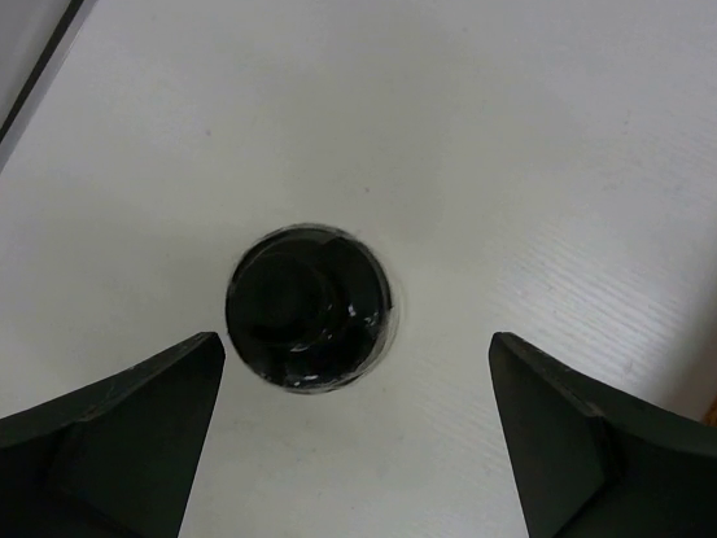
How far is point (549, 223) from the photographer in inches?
10.60

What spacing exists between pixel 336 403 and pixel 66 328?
163mm

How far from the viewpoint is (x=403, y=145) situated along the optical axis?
0.924ft

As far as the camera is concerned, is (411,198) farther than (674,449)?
Yes

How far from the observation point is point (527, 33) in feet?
0.920

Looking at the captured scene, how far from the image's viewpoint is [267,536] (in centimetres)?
26.9

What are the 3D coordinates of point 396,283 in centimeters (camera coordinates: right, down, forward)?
(2.1, 0.8, 27.5)

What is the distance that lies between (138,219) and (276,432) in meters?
0.145

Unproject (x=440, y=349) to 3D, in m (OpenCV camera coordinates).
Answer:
(0.044, 0.043, 0.269)

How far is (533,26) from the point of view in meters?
0.280

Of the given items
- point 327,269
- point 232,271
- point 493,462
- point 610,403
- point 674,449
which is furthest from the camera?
point 232,271

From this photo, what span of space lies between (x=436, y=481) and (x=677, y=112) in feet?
0.774

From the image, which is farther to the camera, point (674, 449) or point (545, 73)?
point (545, 73)

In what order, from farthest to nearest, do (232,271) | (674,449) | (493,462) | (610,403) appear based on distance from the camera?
(232,271), (493,462), (610,403), (674,449)

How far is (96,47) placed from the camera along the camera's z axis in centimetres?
30.7

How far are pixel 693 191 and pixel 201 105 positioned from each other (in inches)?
10.83

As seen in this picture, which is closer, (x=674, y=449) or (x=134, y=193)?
(x=674, y=449)

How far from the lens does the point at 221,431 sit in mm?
277

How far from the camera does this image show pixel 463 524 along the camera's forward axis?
0.850 ft

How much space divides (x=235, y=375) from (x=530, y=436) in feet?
0.660

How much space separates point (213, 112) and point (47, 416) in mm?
242

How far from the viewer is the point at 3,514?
63 mm

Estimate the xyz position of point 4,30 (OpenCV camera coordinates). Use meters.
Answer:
(-0.226, -0.152, 0.331)
